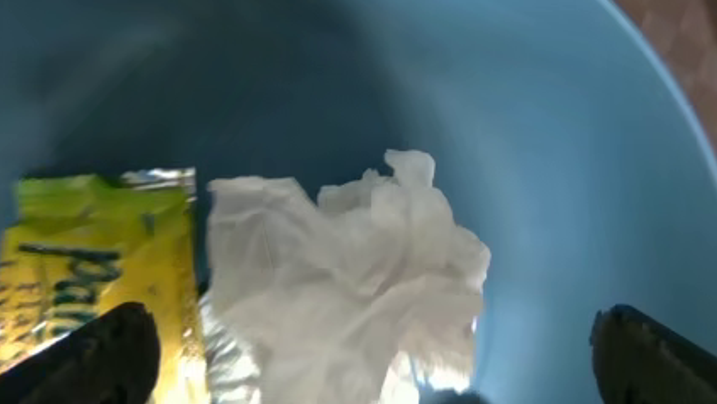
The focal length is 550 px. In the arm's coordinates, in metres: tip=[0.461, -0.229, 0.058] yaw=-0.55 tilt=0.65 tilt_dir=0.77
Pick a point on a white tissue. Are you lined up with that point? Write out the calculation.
White tissue: at (350, 274)
Going straight down, the gripper lands at: (346, 312)
Error right in the image ≈ 0.001 m
Error up in the image ≈ 0.009 m
Image right, in the arm's axes = (cos(yaw), sin(yaw)) = (cos(-0.55), sin(-0.55)) = (0.853, -0.523)
Image up, in the arm's axes = (-sin(yaw), cos(yaw)) = (0.523, 0.853)
Move = error right * image right + error up * image up = 0.001 * (0.853, -0.523) + 0.009 * (0.523, 0.853) = (0.006, 0.007) m
New position = tip + move = (0.461, -0.229) + (0.006, 0.007) = (0.467, -0.222) m
Distance to move = sqrt(0.006^2 + 0.007^2) = 0.009 m
Lined up (within 0.02 m)? 0.009 < 0.02, so yes
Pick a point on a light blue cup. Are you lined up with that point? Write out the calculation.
Light blue cup: at (248, 11)
Going straight down, the gripper lands at: (346, 312)
Error right in the image ≈ -0.026 m
Error up in the image ≈ 0.075 m
Image right, in the arm's axes = (cos(yaw), sin(yaw)) = (cos(-0.55), sin(-0.55)) = (0.853, -0.523)
Image up, in the arm's axes = (-sin(yaw), cos(yaw)) = (0.523, 0.853)
Move = error right * image right + error up * image up = -0.026 * (0.853, -0.523) + 0.075 * (0.523, 0.853) = (0.017, 0.078) m
New position = tip + move = (0.461, -0.229) + (0.017, 0.078) = (0.478, -0.151) m
Distance to move = sqrt(0.017^2 + 0.078^2) = 0.080 m
Lined up (within 0.02 m)? 0.080 >= 0.02, so no
